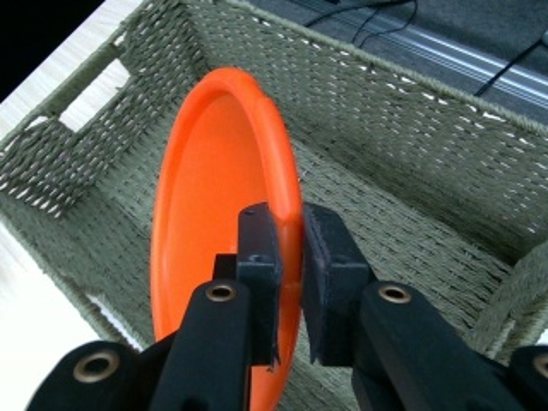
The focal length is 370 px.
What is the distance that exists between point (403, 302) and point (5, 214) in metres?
0.310

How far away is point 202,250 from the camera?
0.709 ft

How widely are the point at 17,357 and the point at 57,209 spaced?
152 millimetres

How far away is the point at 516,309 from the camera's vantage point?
0.232m

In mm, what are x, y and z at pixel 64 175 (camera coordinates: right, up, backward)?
(-214, 31, -365)

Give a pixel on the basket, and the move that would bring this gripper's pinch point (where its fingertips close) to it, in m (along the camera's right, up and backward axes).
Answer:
(434, 154), offset (0.126, 0.047, -0.193)

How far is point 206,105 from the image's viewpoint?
197 mm

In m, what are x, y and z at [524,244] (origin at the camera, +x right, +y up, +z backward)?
(0.200, -0.031, -0.311)

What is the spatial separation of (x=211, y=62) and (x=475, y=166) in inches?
11.64

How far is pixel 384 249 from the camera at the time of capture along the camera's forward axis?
32.9 centimetres

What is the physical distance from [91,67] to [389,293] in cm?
34.6

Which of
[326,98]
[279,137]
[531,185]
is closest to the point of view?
[279,137]

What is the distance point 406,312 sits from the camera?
6.5 cm

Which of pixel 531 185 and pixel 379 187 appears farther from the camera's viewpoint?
pixel 379 187

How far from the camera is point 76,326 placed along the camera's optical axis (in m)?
0.352

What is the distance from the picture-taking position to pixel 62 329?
1.158 ft

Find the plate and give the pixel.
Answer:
(216, 197)

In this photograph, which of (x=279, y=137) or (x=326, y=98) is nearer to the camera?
(x=279, y=137)

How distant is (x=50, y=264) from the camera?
0.820ft
